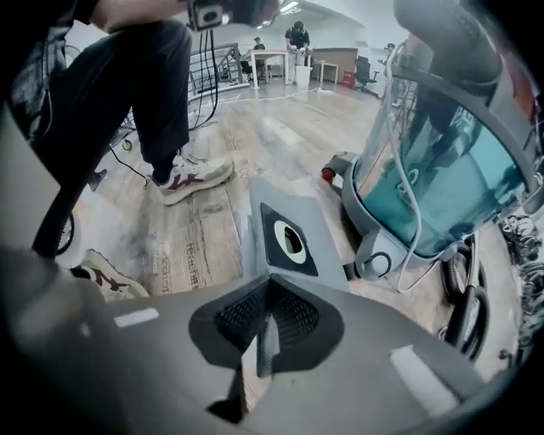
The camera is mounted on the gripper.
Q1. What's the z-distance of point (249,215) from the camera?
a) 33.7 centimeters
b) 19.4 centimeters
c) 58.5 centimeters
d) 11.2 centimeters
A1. a)

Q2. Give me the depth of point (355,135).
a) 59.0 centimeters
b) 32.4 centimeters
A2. a)

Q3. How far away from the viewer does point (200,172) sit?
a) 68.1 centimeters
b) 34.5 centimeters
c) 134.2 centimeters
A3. b)

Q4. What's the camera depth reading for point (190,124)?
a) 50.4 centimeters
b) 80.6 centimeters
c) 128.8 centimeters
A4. b)

